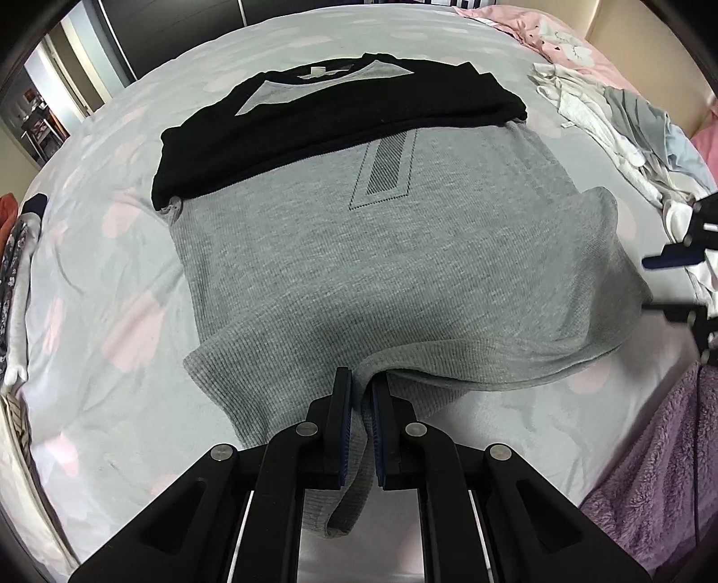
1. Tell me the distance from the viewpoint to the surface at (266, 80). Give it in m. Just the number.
0.24
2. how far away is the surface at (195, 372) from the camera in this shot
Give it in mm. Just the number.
118
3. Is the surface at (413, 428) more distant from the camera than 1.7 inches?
Yes.
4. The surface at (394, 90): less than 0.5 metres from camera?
Yes.
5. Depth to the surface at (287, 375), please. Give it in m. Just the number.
0.14
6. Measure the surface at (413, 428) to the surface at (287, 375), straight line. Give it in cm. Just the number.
8
